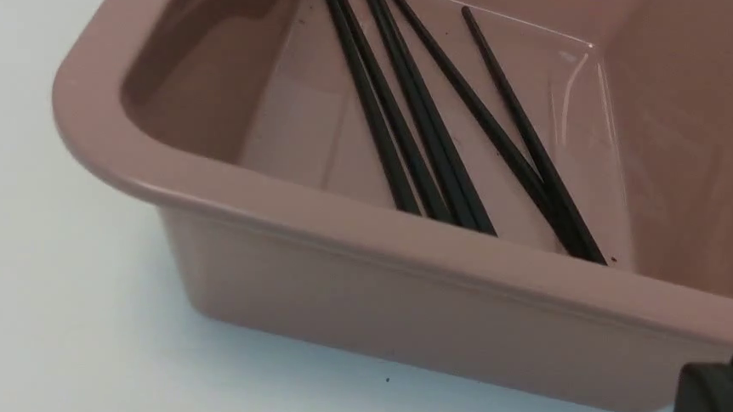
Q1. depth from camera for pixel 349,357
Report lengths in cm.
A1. 25.1

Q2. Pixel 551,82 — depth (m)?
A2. 0.396

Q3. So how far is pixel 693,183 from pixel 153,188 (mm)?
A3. 221

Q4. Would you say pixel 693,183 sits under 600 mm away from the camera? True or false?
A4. True.

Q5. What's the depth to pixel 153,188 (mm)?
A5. 163

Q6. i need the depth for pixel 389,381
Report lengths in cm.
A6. 24.8

